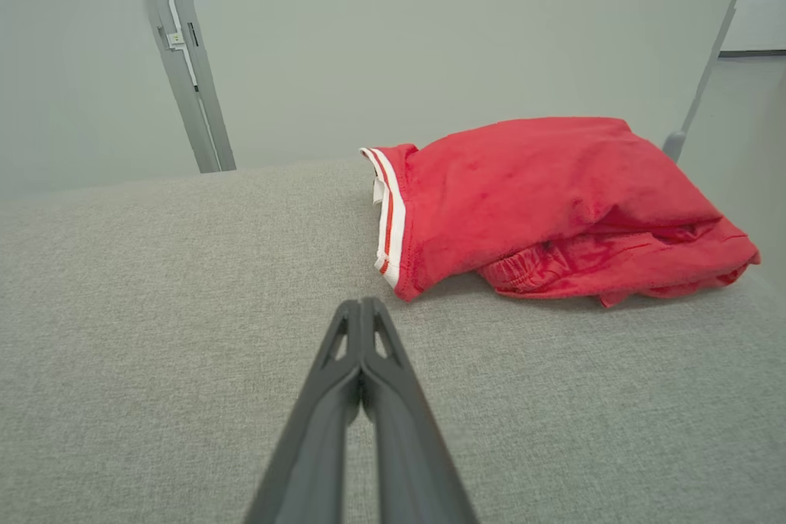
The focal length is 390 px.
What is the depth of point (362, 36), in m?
0.657
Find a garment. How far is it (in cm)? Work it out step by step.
Pixel: (550, 203)
Edge pixels: (380, 228), (710, 201)
Apparent size = sqrt((710 - 380)**2 + (228 - 201)**2) = 331 px
Physical size ~ 21.1 cm
Distance = focal length * physical size / apparent size = 390 * 21.1 / 331 = 24.9 cm
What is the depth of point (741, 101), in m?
2.109
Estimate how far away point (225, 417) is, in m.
0.195
